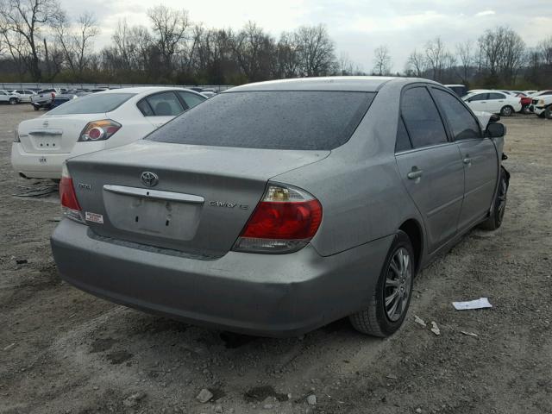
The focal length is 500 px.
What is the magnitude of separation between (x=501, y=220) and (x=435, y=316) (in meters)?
2.69

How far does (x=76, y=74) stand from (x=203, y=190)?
81.7 meters

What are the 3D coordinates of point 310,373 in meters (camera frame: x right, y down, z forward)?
(0.19, 0.91, 2.74)

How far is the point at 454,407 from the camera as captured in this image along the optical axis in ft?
8.09

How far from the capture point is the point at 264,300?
2.26 meters

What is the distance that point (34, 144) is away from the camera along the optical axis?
6828 millimetres

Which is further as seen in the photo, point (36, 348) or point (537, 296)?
point (537, 296)

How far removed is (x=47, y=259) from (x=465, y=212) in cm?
367

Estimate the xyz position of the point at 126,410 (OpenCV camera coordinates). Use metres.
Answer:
(-0.73, 0.99, 2.44)

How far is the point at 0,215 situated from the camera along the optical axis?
6.17 metres

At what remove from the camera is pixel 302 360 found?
287 centimetres

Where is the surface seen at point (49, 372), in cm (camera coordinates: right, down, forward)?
(-126, 92, 278)

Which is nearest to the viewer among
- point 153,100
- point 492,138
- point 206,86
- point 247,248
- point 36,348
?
point 247,248

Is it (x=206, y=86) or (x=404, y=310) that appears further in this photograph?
(x=206, y=86)

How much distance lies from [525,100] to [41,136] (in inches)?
1167

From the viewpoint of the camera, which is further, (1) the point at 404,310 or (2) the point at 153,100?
(2) the point at 153,100

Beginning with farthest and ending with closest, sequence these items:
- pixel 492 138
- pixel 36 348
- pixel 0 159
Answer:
pixel 0 159 → pixel 492 138 → pixel 36 348

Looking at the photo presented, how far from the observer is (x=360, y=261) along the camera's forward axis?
2.59 meters

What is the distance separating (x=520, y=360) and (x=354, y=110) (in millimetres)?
1741

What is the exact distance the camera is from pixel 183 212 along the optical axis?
2.46 metres

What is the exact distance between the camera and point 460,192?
3883mm

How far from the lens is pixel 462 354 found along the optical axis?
2.95 m

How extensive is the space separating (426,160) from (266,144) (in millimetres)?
1182
